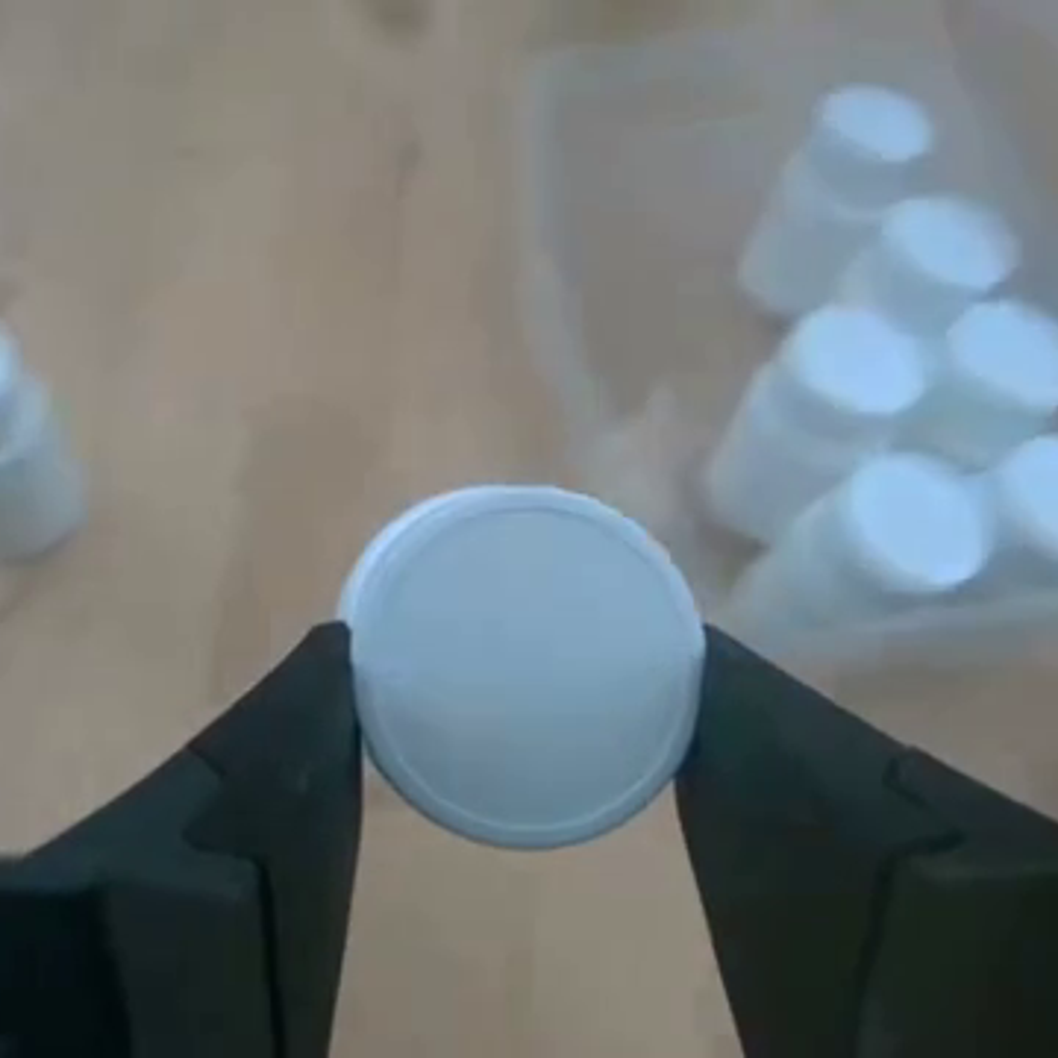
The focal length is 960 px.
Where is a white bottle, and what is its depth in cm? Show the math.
Pixel: (521, 706)
Edges: (495, 487), (564, 845)
Size in pixels = sqrt((564 - 495)^2 + (845 - 487)^2) = 365 px
Actual size: about 3.5 cm
Depth = focal length * actual size / size in pixels = 960 * 3.5 / 365 = 9.2 cm
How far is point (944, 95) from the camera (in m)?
0.413
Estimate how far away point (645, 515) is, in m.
0.304
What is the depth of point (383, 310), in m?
0.340
